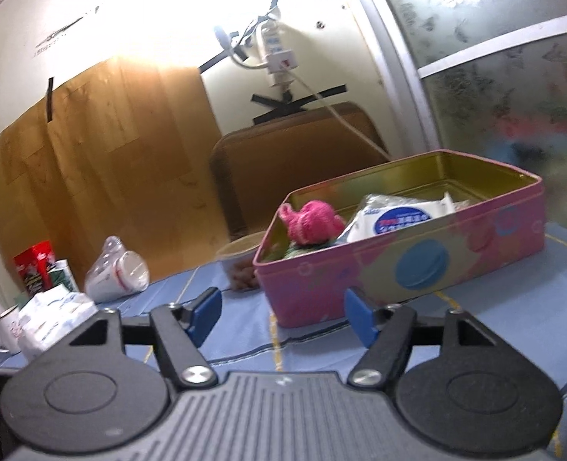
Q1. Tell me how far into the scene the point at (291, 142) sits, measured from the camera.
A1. 580 mm

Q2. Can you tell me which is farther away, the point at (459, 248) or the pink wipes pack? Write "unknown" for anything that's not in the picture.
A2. unknown

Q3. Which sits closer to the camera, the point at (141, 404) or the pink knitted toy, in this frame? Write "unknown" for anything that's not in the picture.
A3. the point at (141, 404)

